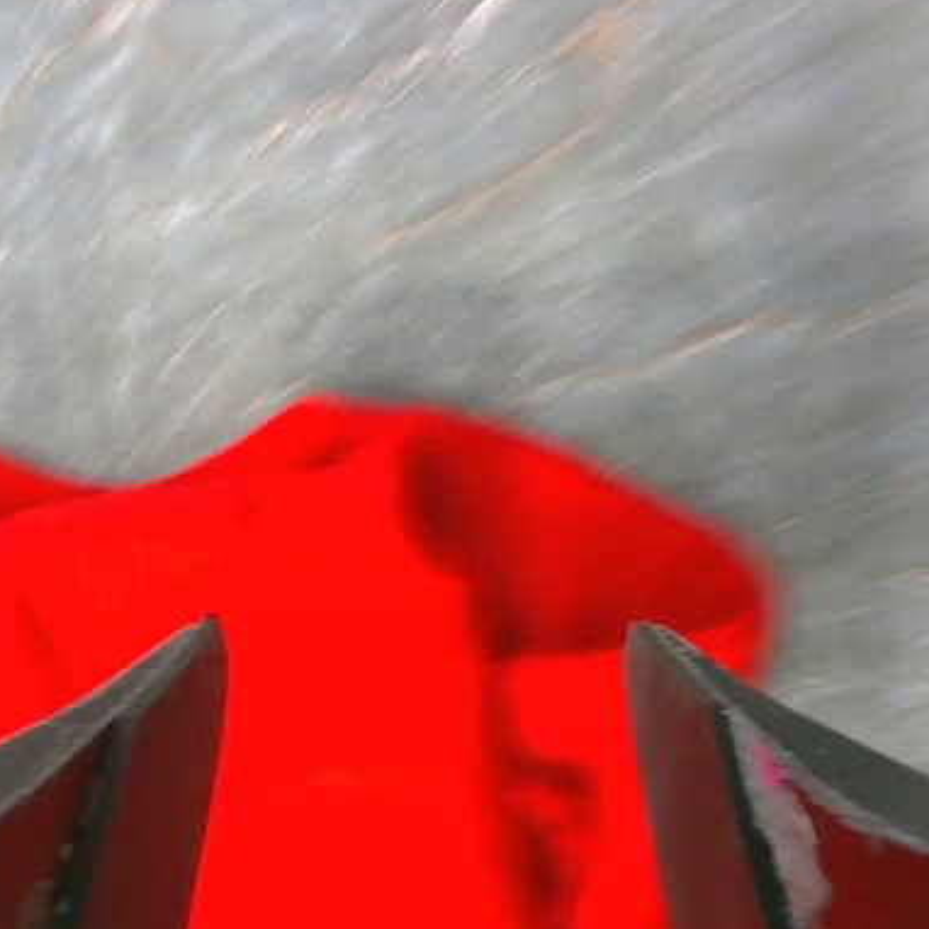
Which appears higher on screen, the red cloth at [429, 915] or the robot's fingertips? the robot's fingertips
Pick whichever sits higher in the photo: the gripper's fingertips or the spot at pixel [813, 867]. the gripper's fingertips
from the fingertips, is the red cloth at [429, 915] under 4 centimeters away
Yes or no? no
